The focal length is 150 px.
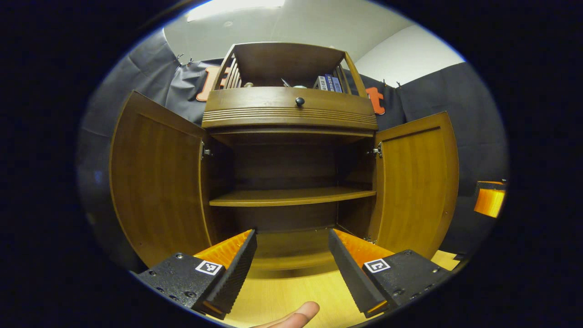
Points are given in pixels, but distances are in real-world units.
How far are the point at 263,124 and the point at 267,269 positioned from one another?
21.27 inches

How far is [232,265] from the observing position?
0.071 m

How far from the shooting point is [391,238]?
1.040 feet

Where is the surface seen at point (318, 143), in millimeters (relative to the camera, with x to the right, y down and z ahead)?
(122, -111, 619)

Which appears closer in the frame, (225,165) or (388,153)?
(388,153)

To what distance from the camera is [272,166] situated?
71.7 cm

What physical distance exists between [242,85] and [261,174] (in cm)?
59.5

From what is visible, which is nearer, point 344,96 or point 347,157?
point 344,96

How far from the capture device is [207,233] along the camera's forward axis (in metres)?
0.316

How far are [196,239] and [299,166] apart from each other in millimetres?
585

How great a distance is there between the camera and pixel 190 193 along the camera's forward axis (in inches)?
10.87

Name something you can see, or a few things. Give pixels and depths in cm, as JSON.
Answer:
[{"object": "brown wooden shoe cabinet", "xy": [289, 118], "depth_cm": 36.7}, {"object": "small round knob", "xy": [299, 101], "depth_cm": 35.7}]

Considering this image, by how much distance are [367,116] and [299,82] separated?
1.724 feet

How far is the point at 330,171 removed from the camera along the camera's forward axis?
74.7 cm

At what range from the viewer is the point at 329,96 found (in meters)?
0.392

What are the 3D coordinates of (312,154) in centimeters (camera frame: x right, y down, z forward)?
(11.3, -6.7, 73.8)

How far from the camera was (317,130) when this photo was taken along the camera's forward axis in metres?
0.393

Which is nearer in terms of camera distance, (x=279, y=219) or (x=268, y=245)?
(x=268, y=245)
